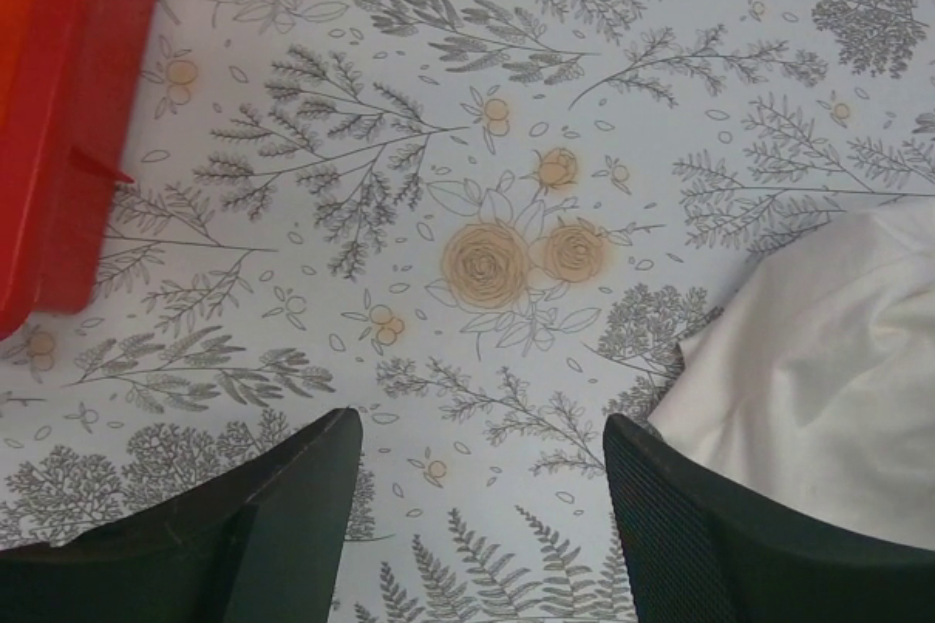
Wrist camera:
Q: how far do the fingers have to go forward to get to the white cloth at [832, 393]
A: 7.2 centimetres
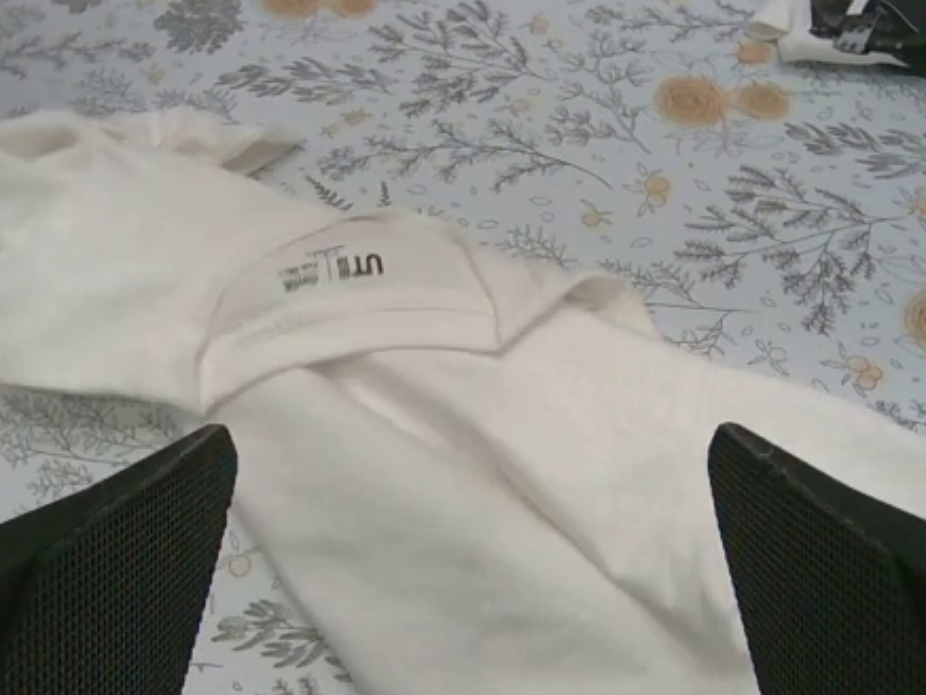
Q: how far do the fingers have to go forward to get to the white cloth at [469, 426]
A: 12.9 centimetres
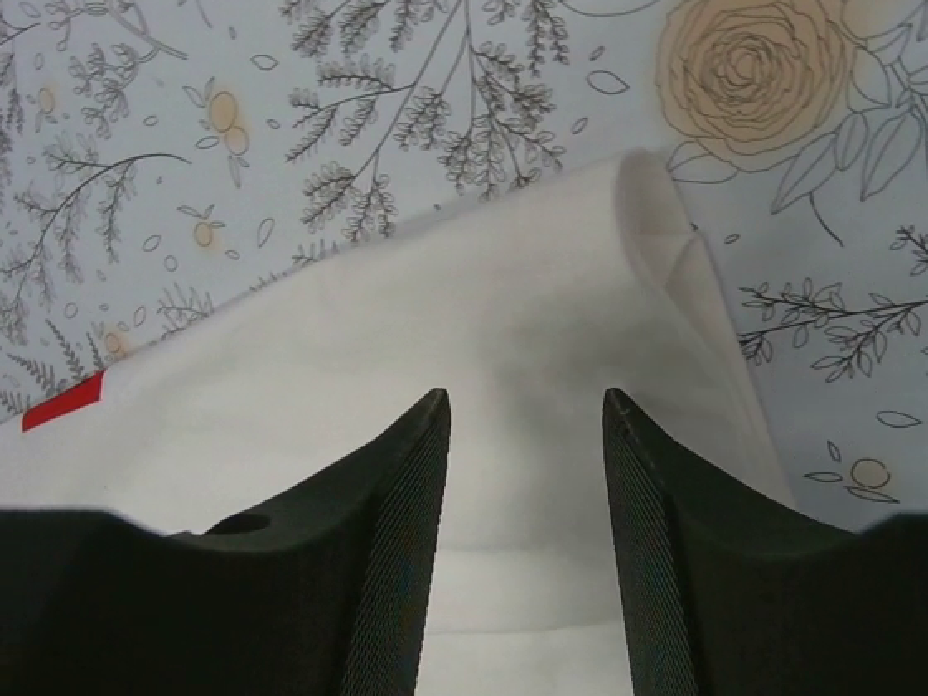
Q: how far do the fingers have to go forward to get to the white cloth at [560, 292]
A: 2.1 centimetres
